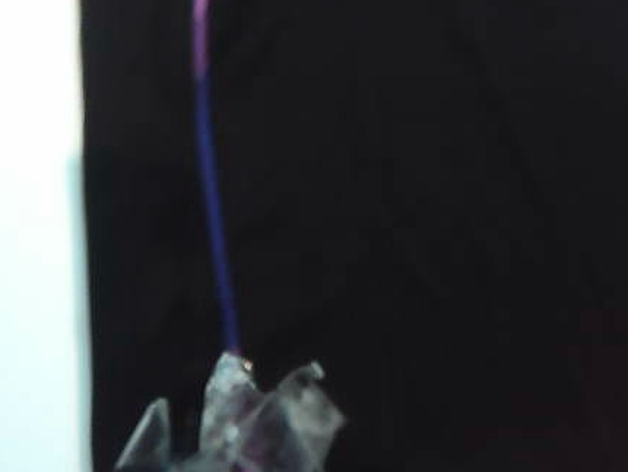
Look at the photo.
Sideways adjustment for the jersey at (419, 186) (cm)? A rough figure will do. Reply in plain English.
7cm right, roughly.

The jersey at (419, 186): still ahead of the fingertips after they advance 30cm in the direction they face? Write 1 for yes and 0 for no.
0

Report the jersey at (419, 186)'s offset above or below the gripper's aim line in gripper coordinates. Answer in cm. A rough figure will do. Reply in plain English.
Shift 3cm down.

